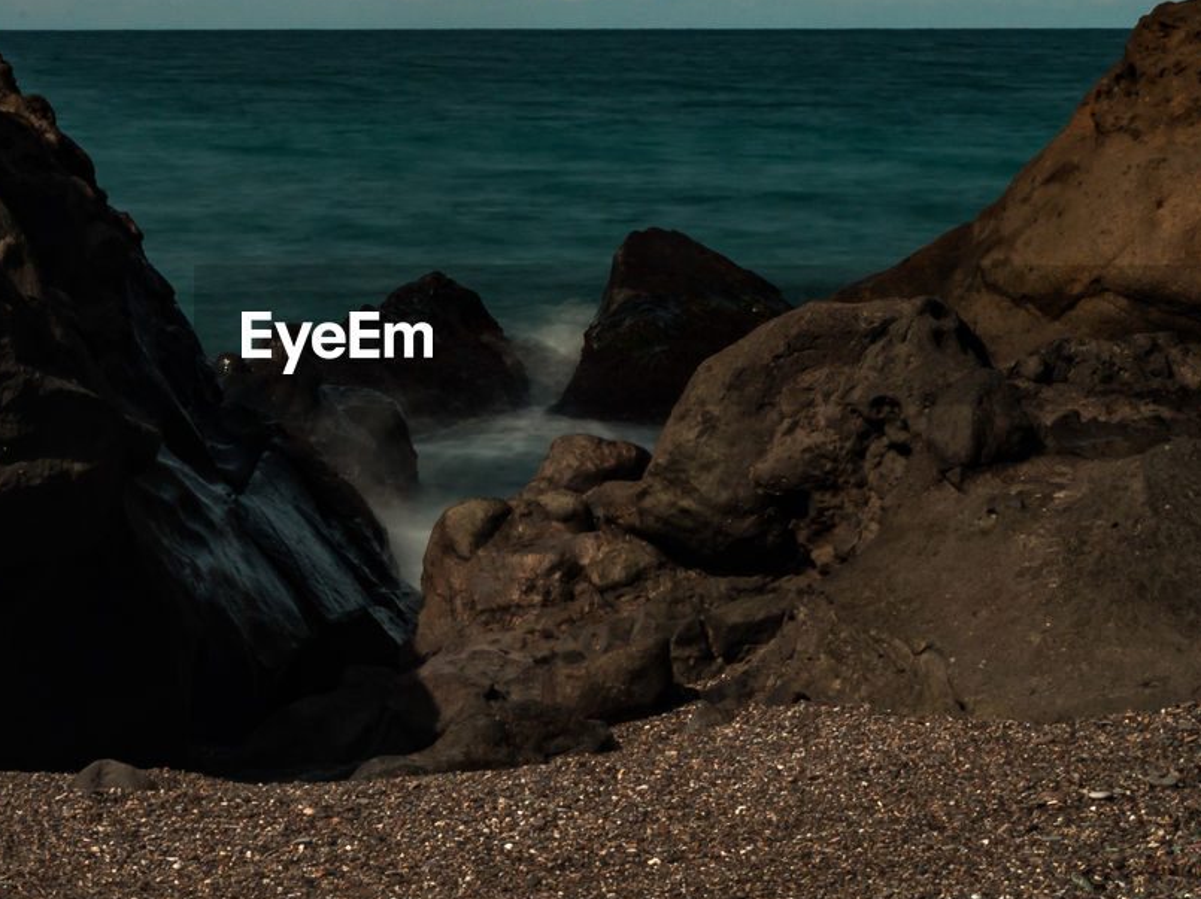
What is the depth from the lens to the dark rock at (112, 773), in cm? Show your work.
Opposite edges: (71, 782), (154, 782)
Real size across the line of sight ≈ 26.2 cm
Size in pixels = 154 − 71 = 83 px
Focal length ≈ 1660 px
Distance from the camera = focal length × real size ÷ size in pixels = 1660 × 26.2 ÷ 83 = 524.0 cm
